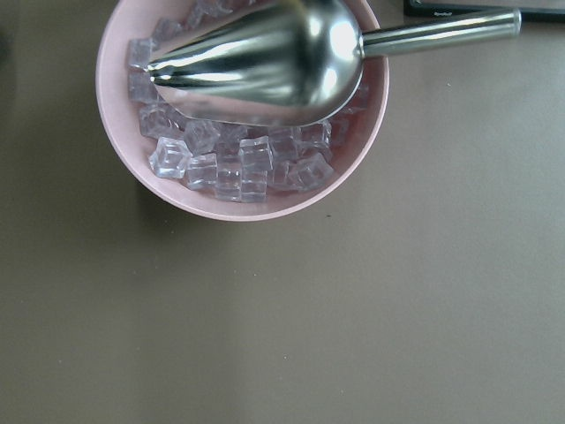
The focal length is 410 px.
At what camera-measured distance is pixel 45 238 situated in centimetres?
36.7

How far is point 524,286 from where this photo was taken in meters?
0.37

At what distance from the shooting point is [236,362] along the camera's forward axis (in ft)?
1.20

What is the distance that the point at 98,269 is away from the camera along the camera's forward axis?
1.205ft

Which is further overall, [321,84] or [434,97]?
[434,97]

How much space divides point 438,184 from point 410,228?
1.89 inches

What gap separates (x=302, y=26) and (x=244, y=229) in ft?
0.59

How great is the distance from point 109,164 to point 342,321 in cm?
25.5

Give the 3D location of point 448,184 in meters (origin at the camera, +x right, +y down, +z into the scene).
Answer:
(0.152, -0.024, 0.374)

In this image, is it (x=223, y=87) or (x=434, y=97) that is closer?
(x=223, y=87)

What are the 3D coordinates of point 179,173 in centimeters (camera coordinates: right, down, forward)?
(-7.9, -2.8, 31.1)

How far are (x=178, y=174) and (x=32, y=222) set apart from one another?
0.532ft

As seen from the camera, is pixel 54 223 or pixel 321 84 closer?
pixel 321 84

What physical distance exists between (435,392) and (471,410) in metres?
0.04

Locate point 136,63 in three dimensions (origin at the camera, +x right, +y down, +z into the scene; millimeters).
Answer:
(-108, -109, 300)

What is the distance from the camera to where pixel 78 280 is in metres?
0.37

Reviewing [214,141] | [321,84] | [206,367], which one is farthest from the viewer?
[206,367]

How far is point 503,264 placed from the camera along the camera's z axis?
0.37 metres

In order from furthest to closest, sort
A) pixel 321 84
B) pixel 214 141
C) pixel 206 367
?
pixel 206 367
pixel 214 141
pixel 321 84

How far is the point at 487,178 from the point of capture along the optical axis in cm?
37.5

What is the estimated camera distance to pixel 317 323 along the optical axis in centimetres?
36.8

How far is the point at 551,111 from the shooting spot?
14.91 inches

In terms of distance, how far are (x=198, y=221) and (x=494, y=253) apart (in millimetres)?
272
